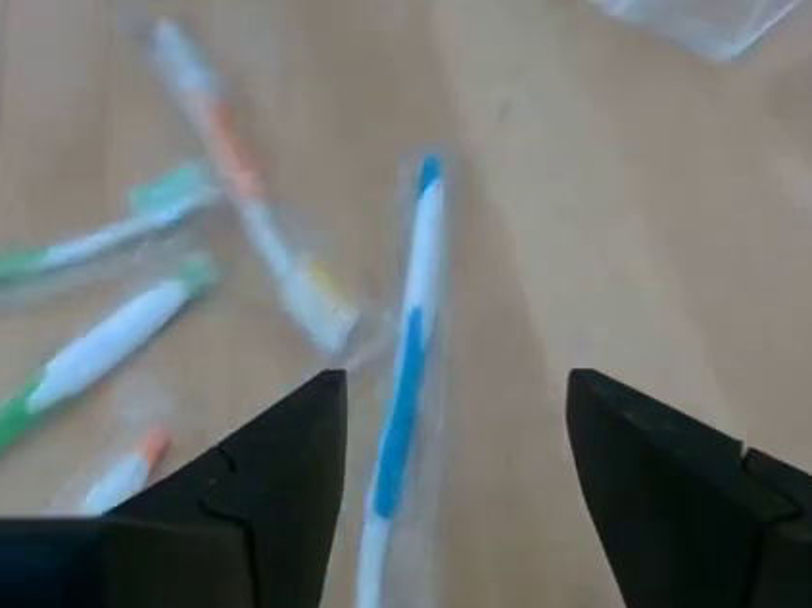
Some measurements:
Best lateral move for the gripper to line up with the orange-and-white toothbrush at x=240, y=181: left.
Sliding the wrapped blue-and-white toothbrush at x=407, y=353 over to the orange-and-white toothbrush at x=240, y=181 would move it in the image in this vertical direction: up.
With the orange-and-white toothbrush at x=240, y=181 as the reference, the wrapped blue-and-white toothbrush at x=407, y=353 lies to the right in the picture.
